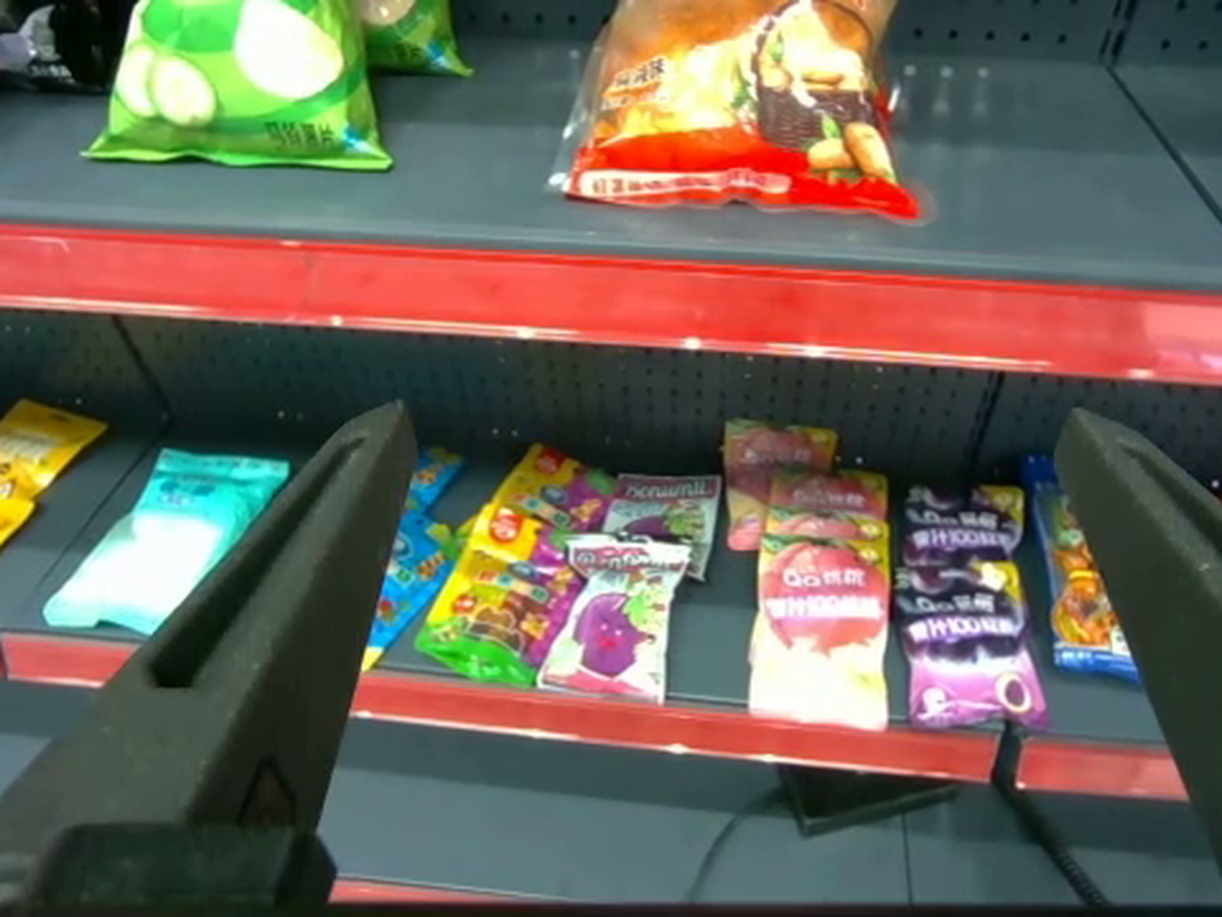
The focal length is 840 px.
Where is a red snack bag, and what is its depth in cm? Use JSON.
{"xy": [734, 105], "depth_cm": 40.8}
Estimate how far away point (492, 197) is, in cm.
42.7
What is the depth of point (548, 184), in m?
0.435
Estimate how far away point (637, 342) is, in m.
0.396
